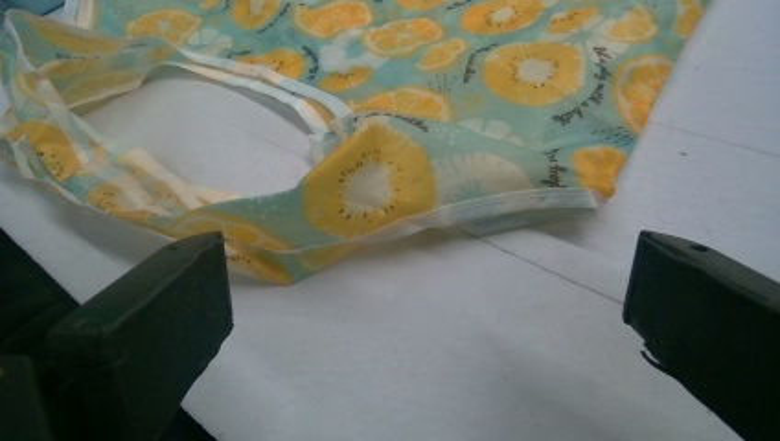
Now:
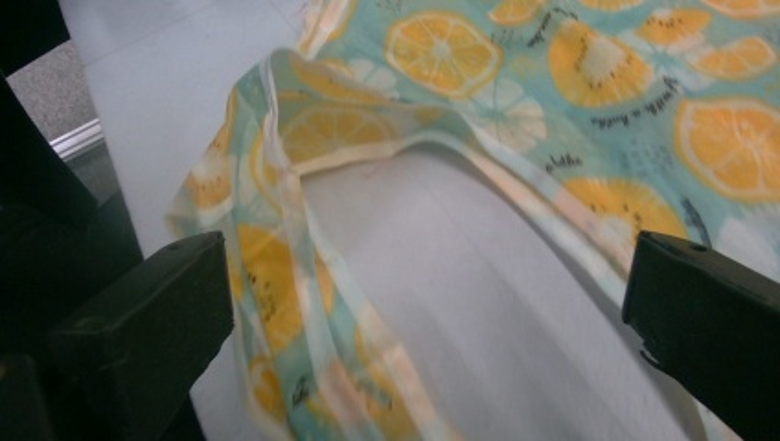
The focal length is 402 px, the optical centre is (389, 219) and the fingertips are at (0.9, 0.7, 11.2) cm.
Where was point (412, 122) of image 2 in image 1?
[148, 62]
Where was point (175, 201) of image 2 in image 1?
out of view
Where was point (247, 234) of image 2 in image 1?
[28, 127]
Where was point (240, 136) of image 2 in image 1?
[7, 71]
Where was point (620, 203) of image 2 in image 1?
[272, 59]
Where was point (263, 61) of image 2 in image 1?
[8, 24]
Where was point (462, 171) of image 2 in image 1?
[186, 78]
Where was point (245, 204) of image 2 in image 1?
[20, 108]
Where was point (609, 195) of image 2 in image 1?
[265, 58]
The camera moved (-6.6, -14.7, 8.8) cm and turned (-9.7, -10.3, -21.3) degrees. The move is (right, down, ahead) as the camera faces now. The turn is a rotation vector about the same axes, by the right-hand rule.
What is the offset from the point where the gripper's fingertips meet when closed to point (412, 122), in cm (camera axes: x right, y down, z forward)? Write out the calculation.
Match in image 1: (148, 62)
Lens distortion: small
Without the rotation = (148, 62) rotated by (9.7, 10.3, 21.3) degrees = (303, -74)
Shift in y = -74 - 122 = -196 px
Pixels from centre = -74 - 219 = -293 px
Depth = (focal length * move down - pixels from centre * move ahead) / shift = (402 * (-14.7) - (-293) * 8.8) / (-196) = (-5909.4 - (-2578.4)) / (-196) = -3331 / (-196) = 17.0 cm
Right of the camera = (x - centre x) * depth / focal length = (412 - 389) * 17.0 / 402 = 1.0 cm
Down from the camera = (y - centre y) * depth / focal length = (122 - 219) * 17.0 / 402 = -4.1 cm
From the fingertips = (right, down, depth) - fingertips = (1.0, -4.1, 17.0) - (0.9, 0.7, 11.2) = (0.1, -4.8, 5.8) cm
If I closed now, would that point be between the fingertips? no
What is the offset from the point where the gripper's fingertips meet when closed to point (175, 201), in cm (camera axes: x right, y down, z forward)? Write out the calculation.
Match in image 1: out of view, so can't triangulate
Depth ~ 16.8 cm
Right of the camera = (x - centre x) * depth / focal length = (175 - 389) * 16.8 / 402 = -8.9 cm
Down from the camera = (y - centre y) * depth / focal length = (201 - 219) * 16.8 / 402 = -0.8 cm
From the fingertips = (right, down, depth) - fingertips = (-8.9, -0.8, 16.8) - (0.9, 0.7, 11.2) = (-9.8, -1.5, 5.6) cm
If I closed now, would that point be between the fingertips? no
